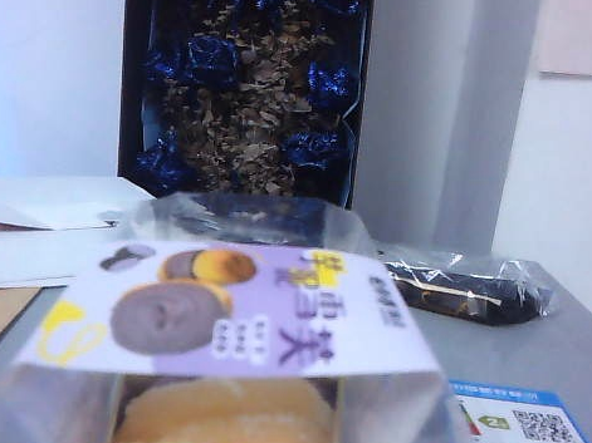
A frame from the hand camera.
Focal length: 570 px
Of pixel column 543, row 29 and pixel column 391, row 127, which has the smaller depth? -> Pixel column 543, row 29.
What is the depth value of pixel column 473, row 210? Don't use digits. -> Fifty-three centimetres.
Pixel column 473, row 210 is how far from pixel column 304, row 190? Don't use digits. -> Sixteen centimetres.
is pixel column 30, row 242 nearer to camera compared to pixel column 135, row 116 -> Yes.
Estimate, in the real 3D scene, the distance from pixel column 520, row 433 to pixel column 391, row 127. Don't use digits. -> Forty-nine centimetres.
